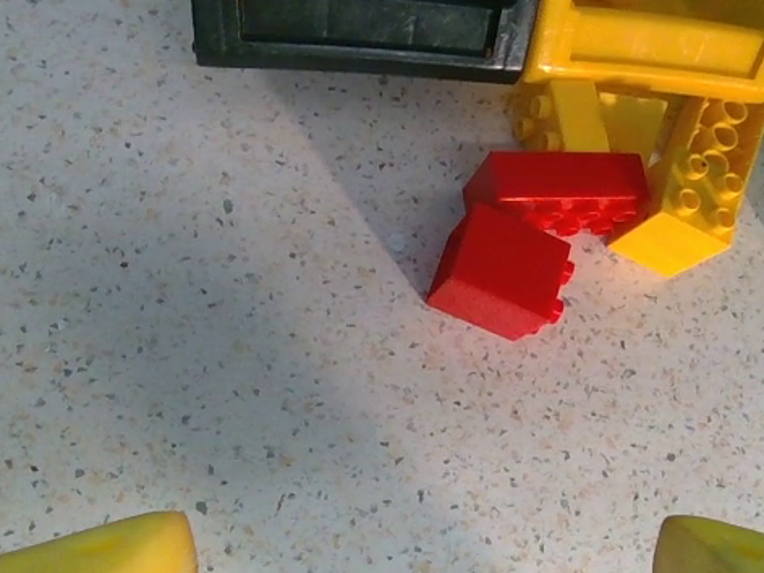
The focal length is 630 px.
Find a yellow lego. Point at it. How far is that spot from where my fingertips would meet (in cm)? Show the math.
Where the fingertips would meet: at (422, 549), depth ≈ 9.3 cm
Yellow lego: at (700, 174), depth ≈ 25.0 cm
Ahead = object depth - fingertip depth = 25.0 - 9.3 = 15.7 cm
Right of the fingertips ≈ 11.3 cm
Down from the fingertips ≈ -9.2 cm
Straight-line distance = √(ahead² + right² + down²) = √(15.7² + 11.3² + (-9.2)²) = 21.4 cm
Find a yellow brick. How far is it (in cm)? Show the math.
Pixel: (556, 115)
Edge pixels: (559, 80), (559, 149)
Size in the image = 149 - 80 = 69 px
Physical size ≈ 2.8 cm
Depth = focal length × physical size / size in the image = 630 × 2.8 / 69 = 25.6 cm
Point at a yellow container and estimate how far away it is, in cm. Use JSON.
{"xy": [635, 15], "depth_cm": 24.3}
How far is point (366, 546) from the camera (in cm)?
21.2
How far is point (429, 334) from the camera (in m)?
0.237
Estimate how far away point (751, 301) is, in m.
0.280
